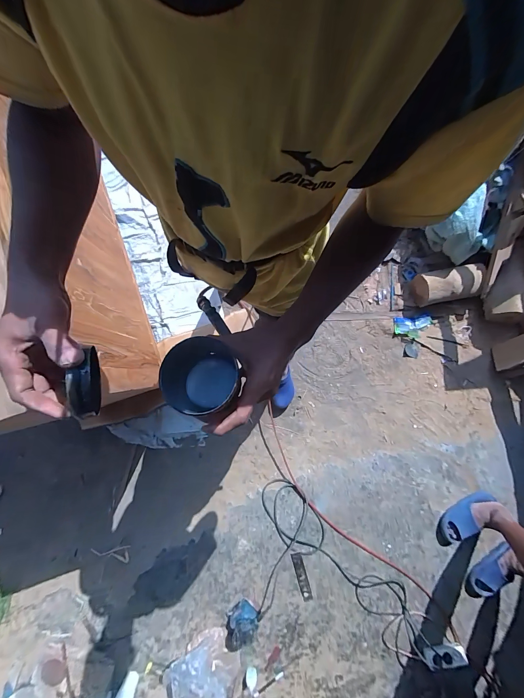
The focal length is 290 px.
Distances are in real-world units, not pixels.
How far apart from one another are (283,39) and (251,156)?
7.3 cm

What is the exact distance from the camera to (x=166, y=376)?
0.309 metres

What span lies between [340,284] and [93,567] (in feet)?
5.152

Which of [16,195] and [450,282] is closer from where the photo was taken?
[16,195]

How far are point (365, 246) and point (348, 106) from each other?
228mm

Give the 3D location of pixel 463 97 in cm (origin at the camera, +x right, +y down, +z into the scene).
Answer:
(12.1, -15.2, 17.4)

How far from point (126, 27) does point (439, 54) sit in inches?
7.27

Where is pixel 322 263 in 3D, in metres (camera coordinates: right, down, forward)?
(0.087, -0.123, 0.417)

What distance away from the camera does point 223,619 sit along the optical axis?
1159 millimetres

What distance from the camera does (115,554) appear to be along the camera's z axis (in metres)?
1.250

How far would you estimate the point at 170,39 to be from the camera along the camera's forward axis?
0.175m

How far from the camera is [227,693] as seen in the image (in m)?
1.117

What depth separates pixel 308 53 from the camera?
0.551 feet

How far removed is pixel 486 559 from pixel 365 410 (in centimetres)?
73.8

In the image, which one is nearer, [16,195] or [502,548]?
[16,195]

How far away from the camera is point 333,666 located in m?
1.149

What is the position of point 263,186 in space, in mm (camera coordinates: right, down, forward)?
(2, -143, 255)

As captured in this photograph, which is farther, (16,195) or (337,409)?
(337,409)

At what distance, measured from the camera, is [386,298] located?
1.411m

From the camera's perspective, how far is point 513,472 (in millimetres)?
1191

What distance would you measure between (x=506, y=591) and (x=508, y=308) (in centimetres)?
116.5
